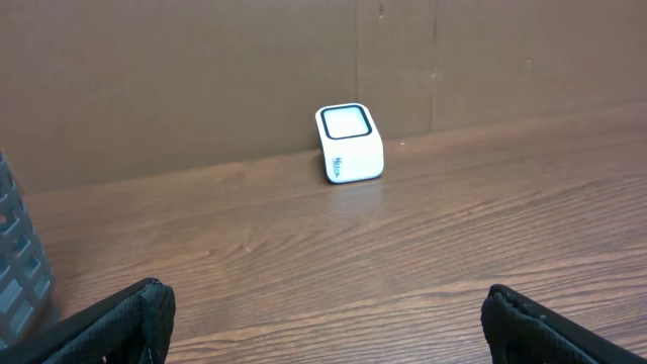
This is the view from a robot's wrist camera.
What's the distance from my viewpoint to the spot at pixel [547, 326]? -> Roughly 0.069 m from the viewpoint.
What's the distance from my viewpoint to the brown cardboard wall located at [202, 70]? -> Roughly 0.558 m from the viewpoint.
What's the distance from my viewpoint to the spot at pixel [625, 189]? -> Roughly 0.427 m from the viewpoint.
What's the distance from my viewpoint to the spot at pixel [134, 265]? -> Roughly 0.386 m from the viewpoint.
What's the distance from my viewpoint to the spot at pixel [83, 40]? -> Roughly 0.517 m from the viewpoint.
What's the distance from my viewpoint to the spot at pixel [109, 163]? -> Roughly 0.617 m from the viewpoint.
